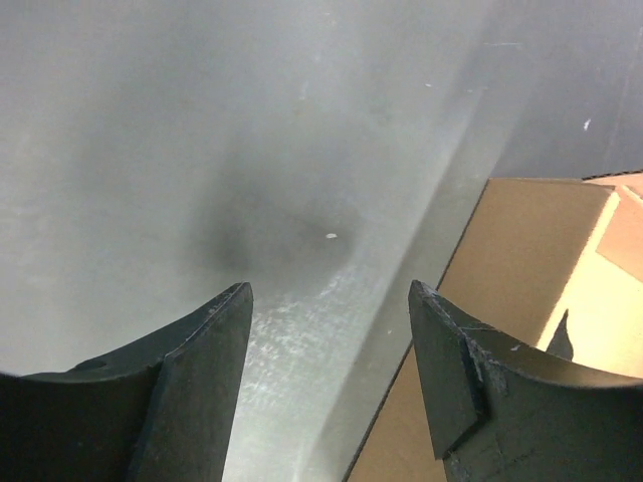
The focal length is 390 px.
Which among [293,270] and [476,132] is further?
[476,132]

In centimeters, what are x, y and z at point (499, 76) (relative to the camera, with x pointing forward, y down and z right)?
(18.5, -7.8, 8.2)

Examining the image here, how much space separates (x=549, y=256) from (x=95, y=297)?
0.559 ft

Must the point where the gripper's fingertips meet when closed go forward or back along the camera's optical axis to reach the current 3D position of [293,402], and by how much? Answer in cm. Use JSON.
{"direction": "forward", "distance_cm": 3.2}

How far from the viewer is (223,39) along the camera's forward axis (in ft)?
0.448

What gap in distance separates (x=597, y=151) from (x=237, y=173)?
204mm

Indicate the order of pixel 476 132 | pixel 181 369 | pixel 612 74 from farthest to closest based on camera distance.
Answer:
pixel 612 74, pixel 476 132, pixel 181 369

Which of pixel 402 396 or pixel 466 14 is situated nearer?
pixel 466 14

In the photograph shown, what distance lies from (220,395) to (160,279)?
0.188ft

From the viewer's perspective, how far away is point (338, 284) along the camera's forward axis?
17.7 cm

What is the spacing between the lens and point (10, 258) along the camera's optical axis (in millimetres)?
127

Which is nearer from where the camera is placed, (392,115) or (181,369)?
(181,369)

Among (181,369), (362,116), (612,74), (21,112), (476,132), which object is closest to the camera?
(181,369)

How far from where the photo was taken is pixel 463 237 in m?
0.196

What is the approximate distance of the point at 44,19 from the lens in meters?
0.117

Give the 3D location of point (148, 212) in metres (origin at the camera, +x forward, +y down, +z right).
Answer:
(0.140, -0.011, -0.064)

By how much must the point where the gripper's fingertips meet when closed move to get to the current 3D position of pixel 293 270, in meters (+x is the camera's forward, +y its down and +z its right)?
(0.018, -0.007, -0.015)

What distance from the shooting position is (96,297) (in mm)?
140

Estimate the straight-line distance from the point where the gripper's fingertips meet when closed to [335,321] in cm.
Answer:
3.6

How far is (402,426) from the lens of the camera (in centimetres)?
18.4

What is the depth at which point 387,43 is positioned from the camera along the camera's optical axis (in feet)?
0.525

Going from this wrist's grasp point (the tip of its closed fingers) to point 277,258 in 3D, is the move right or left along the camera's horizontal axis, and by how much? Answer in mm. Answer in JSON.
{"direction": "left", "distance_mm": 21}

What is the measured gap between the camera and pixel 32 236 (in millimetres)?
128

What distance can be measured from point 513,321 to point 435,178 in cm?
7.2

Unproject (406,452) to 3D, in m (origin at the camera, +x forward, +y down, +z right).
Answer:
(0.176, 0.095, 0.036)

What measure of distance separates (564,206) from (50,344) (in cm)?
19.9

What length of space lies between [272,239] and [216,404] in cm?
7.1
